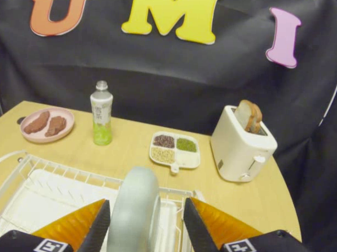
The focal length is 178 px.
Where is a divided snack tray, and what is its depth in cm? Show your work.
Pixel: (175, 150)
Opposite edges: (148, 148), (199, 157)
Size in the image = √((199 - 148)² + (157 - 148)²) = 52 px
Physical size ≈ 17.2 cm
Depth = focal length · physical size / size in the image = 178 · 17.2 / 52 = 58.9 cm
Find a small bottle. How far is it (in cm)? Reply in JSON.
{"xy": [101, 114], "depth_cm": 49.1}
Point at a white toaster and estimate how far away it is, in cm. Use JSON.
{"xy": [241, 148], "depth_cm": 41.1}
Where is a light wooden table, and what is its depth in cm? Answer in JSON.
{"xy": [266, 199], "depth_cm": 43.8}
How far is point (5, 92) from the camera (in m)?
0.67
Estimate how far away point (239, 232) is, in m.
0.08
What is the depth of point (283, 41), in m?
0.46
